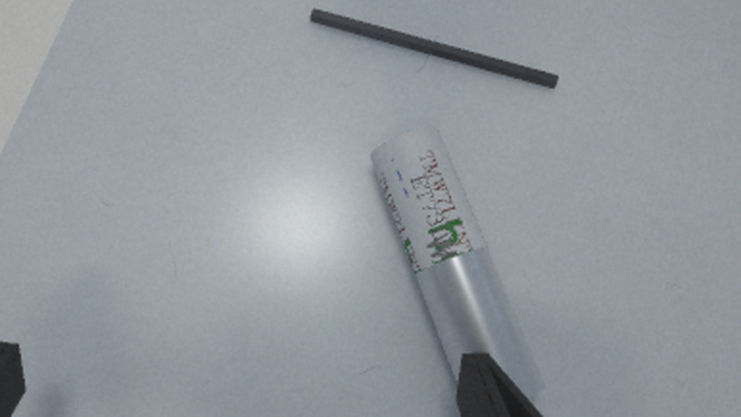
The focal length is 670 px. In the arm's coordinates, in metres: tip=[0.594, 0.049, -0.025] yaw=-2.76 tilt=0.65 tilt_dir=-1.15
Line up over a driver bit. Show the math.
Driver bit: pixel (434, 49)
Going straight down, the gripper lands at: (255, 369)
Error right in the picture ~ 0.046 m
Error up in the picture ~ 0.085 m
Picture right, in the arm's axes = (cos(yaw), sin(yaw)) = (cos(-2.76), sin(-2.76)) = (-0.928, -0.372)
Picture up, in the arm's axes = (-sin(yaw), cos(yaw)) = (0.372, -0.928)
Move = error right * picture right + error up * picture up = 0.046 * (-0.928, -0.372) + 0.085 * (0.372, -0.928) = (-0.011, -0.096) m
New position = tip + move = (0.594, 0.049) + (-0.011, -0.096) = (0.583, -0.047) m
Length of the move = sqrt((-0.011)**2 + (-0.096)**2) = 0.097 m
Lined up already (within 0.02 m)? 0.097 >= 0.02, so no
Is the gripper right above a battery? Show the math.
Battery: pixel (452, 256)
Going straight down, the gripper lands at: (255, 369)
Error right in the picture ~ 0.045 m
Error up in the picture ~ 0.026 m
Picture right, in the arm's axes = (cos(yaw), sin(yaw)) = (cos(-2.76), sin(-2.76)) = (-0.928, -0.372)
Picture up, in the arm's axes = (-sin(yaw), cos(yaw)) = (0.372, -0.928)
Move = error right * picture right + error up * picture up = 0.045 * (-0.928, -0.372) + 0.026 * (0.372, -0.928) = (-0.032, -0.041) m
New position = tip + move = (0.594, 0.049) + (-0.032, -0.041) = (0.562, 0.008) m
Length of the move = sqrt((-0.032)**2 + (-0.041)**2) = 0.052 m
Lined up (within 0.02 m)? 0.052 >= 0.02, so no
